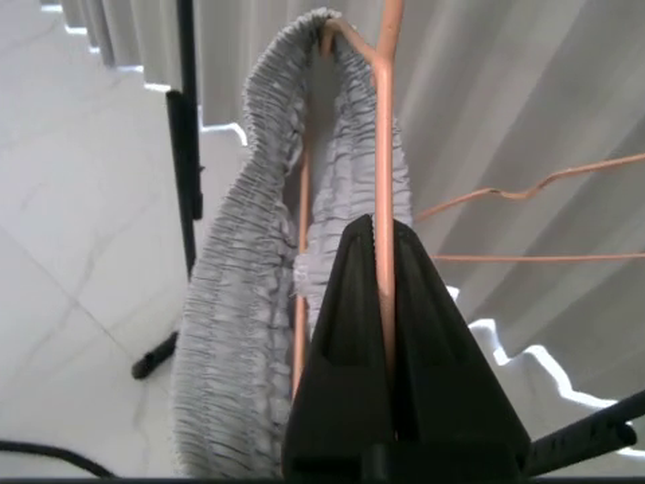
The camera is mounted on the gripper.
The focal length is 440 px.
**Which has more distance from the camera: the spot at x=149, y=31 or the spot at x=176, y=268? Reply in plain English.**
Between the spot at x=176, y=268 and the spot at x=149, y=31, the more distant from the lens is the spot at x=149, y=31.

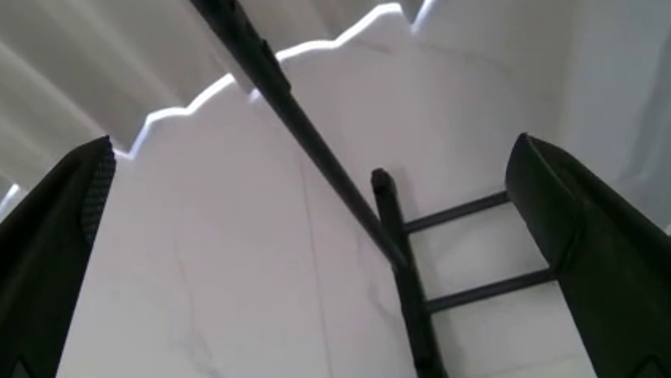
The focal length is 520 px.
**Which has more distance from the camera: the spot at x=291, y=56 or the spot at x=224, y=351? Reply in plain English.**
Between the spot at x=224, y=351 and the spot at x=291, y=56, the more distant from the lens is the spot at x=291, y=56.

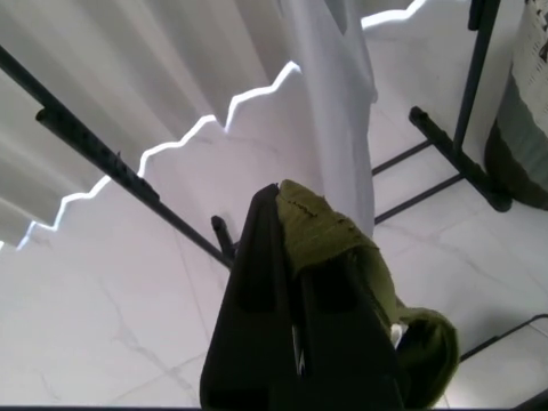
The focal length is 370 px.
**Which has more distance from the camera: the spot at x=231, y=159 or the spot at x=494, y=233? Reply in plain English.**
Between the spot at x=494, y=233 and the spot at x=231, y=159, the more distant from the lens is the spot at x=231, y=159.

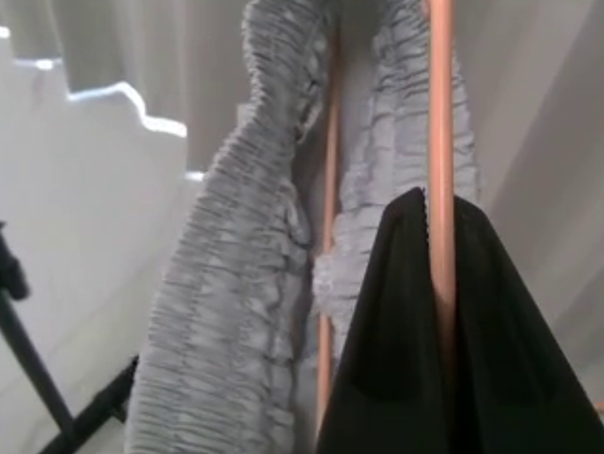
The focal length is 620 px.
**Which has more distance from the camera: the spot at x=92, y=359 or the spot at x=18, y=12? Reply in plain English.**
Between the spot at x=18, y=12 and the spot at x=92, y=359, the more distant from the lens is the spot at x=18, y=12.

